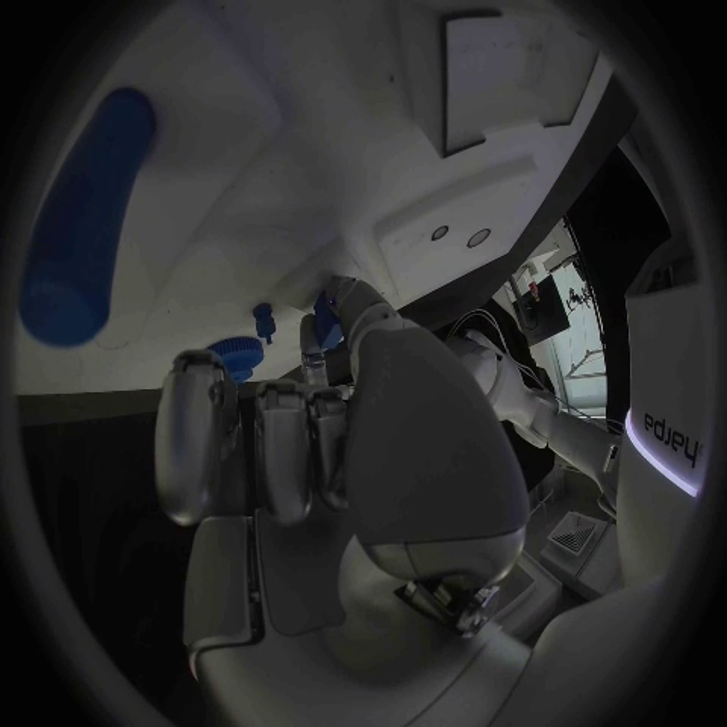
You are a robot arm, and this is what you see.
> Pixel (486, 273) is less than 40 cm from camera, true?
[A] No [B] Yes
B
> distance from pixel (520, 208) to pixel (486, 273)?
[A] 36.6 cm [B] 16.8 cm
B
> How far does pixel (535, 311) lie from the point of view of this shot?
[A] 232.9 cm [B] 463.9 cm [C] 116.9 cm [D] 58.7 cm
C
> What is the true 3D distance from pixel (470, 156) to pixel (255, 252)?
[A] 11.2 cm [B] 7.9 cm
A
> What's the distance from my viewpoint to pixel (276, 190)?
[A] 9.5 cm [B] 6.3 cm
B
